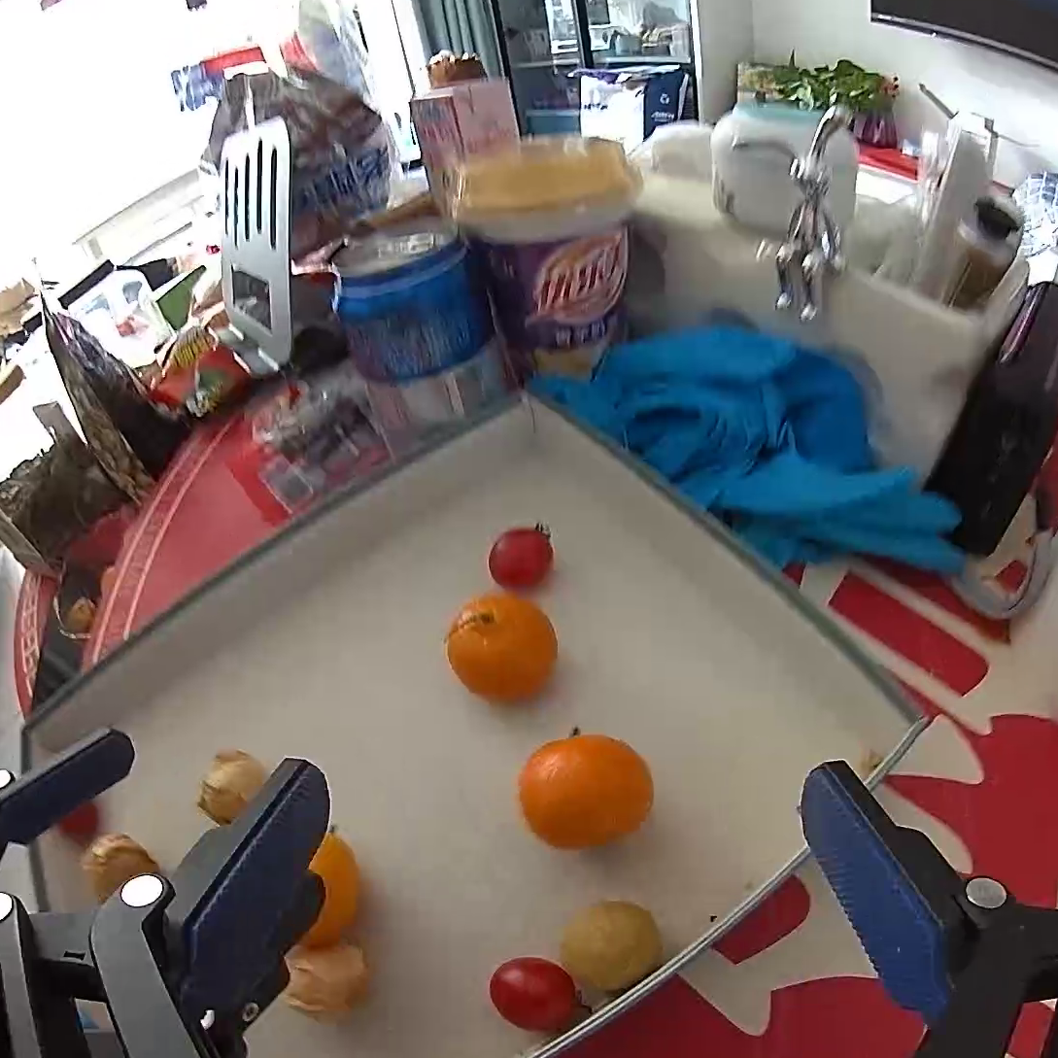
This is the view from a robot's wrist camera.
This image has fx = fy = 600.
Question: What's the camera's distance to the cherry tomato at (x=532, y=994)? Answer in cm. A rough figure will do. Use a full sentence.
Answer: The range from the camera to the cherry tomato at (x=532, y=994) is 13 centimeters.

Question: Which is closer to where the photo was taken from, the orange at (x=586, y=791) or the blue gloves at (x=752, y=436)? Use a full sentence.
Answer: Out of the orange at (x=586, y=791) and the blue gloves at (x=752, y=436), closest to the camera is the orange.

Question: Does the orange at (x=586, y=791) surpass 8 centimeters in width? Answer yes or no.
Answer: no

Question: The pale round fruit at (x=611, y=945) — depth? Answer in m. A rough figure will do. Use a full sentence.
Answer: The estimated depth of the pale round fruit at (x=611, y=945) from the camera is 0.13 meters.

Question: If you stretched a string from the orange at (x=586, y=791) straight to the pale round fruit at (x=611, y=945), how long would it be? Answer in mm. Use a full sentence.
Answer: The direct distance between the orange at (x=586, y=791) and the pale round fruit at (x=611, y=945) works out to 42 millimeters.

